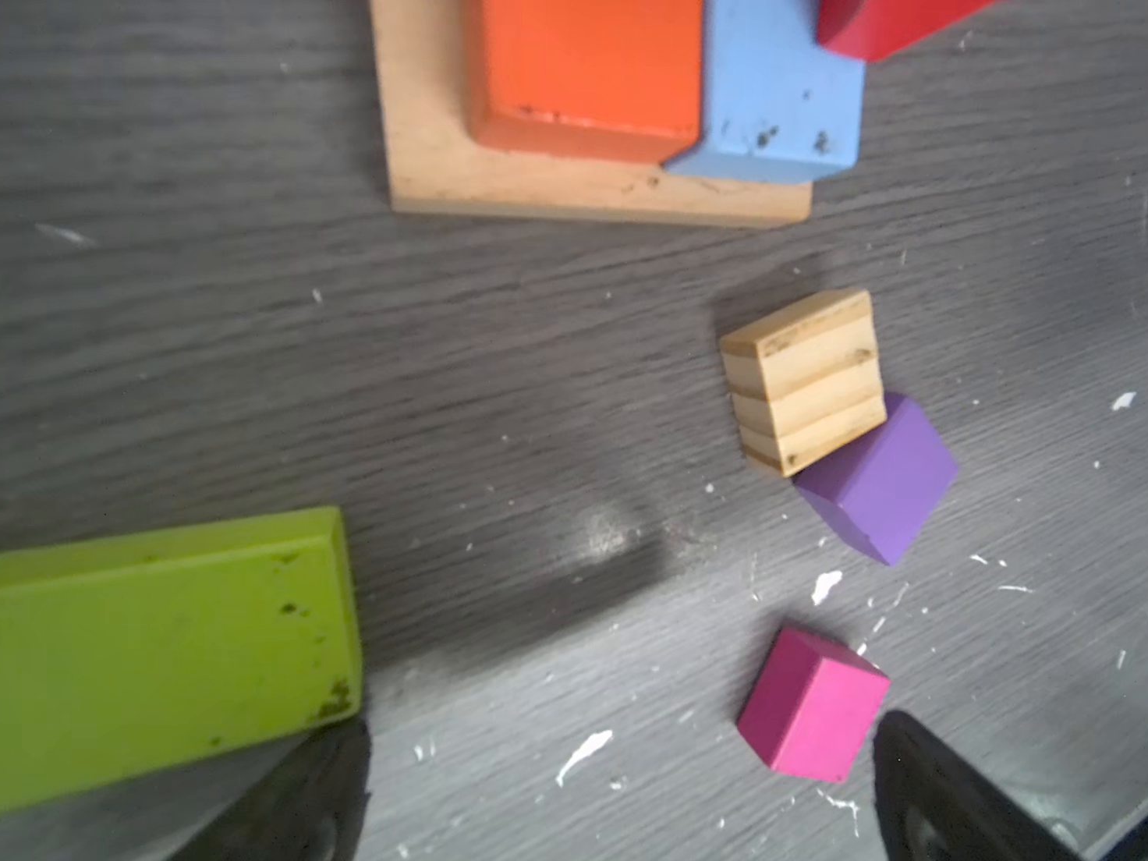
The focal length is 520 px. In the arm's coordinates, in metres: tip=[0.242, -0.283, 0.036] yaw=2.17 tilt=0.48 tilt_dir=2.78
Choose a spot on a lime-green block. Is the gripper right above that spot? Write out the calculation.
Lime-green block: pixel (52, 671)
Spot straight below the gripper: (562, 671)
Gap right in the picture ≈ -0.076 m
Gap up in the picture ≈ 0.027 m
Picture right, in the arm's axes = (cos(yaw), sin(yaw)) = (cos(2.17), sin(2.17)) = (-0.564, 0.826)
Picture up, in the arm's axes = (-sin(yaw), cos(yaw)) = (-0.826, -0.564)
Move = gap right × picture right + gap up × picture up = -0.076 × (-0.564, 0.826) + 0.027 × (-0.826, -0.564) = (0.021, -0.078) m
New position = tip + move = (0.242, -0.283) + (0.021, -0.078) = (0.263, -0.361) m
Distance to move = √(0.021² + (-0.078)²) = 0.081 m
Lined up (within 0.02 m)? 0.081 ≥ 0.02, so no
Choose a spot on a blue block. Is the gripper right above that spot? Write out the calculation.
Blue block: pixel (780, 122)
Spot straight below the gripper: (562, 671)
Gap right in the picture ≈ 0.024 m
Gap up in the picture ≈ 0.097 m
Picture right, in the arm's axes = (cos(yaw), sin(yaw)) = (cos(2.17), sin(2.17)) = (-0.564, 0.826)
Picture up, in the arm's axes = (-sin(yaw), cos(yaw)) = (-0.826, -0.564)
Move = gap right × picture right + gap up × picture up = 0.024 × (-0.564, 0.826) + 0.097 × (-0.826, -0.564) = (-0.094, -0.035) m
New position = tip + move = (0.242, -0.283) + (-0.094, -0.035) = (0.148, -0.318) m
Distance to move = √((-0.094)² + (-0.035)²) = 0.100 m
Lined up (within 0.02 m)? 0.100 ≥ 0.02, so no
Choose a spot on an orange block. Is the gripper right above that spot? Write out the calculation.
Orange block: pixel (582, 76)
Spot straight below the gripper: (562, 671)
Gap right in the picture ≈ -0.006 m (as if seen from straight overhead; perspective puts the point's pixel right of the landing spot)
Gap up in the picture ≈ 0.099 m
Picture right, in the arm's axes = (cos(yaw), sin(yaw)) = (cos(2.17), sin(2.17)) = (-0.564, 0.826)
Picture up, in the arm's axes = (-sin(yaw), cos(yaw)) = (-0.826, -0.564)
Move = gap right × picture right + gap up × picture up = -0.006 × (-0.564, 0.826) + 0.099 × (-0.826, -0.564) = (-0.078, -0.061) m
New position = tip + move = (0.242, -0.283) + (-0.078, -0.061) = (0.164, -0.344) m
Distance to move = √((-0.078)² + (-0.061)²) = 0.099 m
Lined up (within 0.02 m)? 0.099 ≥ 0.02, so no
